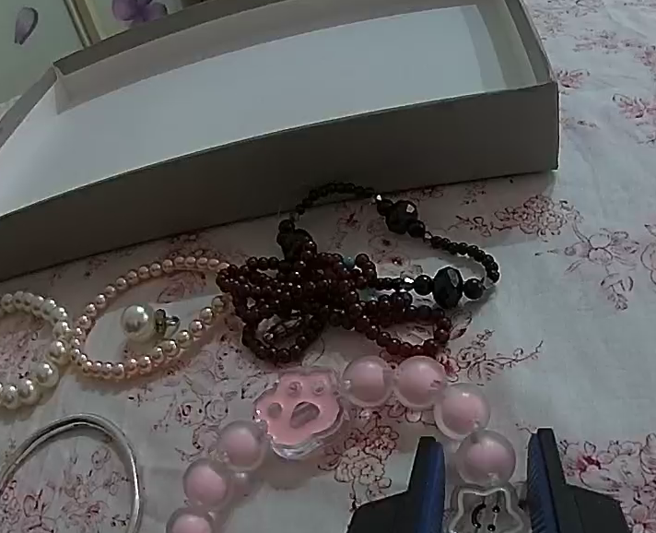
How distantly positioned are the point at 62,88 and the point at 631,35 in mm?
393

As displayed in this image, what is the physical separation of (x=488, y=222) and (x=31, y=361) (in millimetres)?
181

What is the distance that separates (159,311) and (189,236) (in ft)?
0.139

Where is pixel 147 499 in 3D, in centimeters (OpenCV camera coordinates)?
(-5.4, 6.2, 14.5)

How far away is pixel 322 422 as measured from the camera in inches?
5.46

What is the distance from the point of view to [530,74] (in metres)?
0.204

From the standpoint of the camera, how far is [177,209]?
211mm

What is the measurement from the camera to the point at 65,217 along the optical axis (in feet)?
0.709

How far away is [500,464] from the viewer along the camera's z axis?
0.117 meters

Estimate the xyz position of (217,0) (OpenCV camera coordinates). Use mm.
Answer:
(-84, -178, 355)

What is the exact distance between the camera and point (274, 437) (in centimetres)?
14.0

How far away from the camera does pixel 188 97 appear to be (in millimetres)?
322

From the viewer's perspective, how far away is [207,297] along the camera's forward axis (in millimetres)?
193

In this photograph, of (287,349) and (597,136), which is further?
(597,136)

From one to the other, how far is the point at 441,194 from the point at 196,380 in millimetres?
102

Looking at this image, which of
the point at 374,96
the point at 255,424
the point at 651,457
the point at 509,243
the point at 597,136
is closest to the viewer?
the point at 651,457

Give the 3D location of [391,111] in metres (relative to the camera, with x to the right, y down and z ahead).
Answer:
(0.018, -0.049, 0.173)

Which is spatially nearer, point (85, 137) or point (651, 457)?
point (651, 457)

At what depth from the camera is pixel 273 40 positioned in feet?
1.142

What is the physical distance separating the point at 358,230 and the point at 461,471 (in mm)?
96

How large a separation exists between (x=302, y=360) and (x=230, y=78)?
21.5 centimetres

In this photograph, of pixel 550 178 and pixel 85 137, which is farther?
pixel 85 137

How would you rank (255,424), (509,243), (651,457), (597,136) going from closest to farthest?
(651,457) → (255,424) → (509,243) → (597,136)
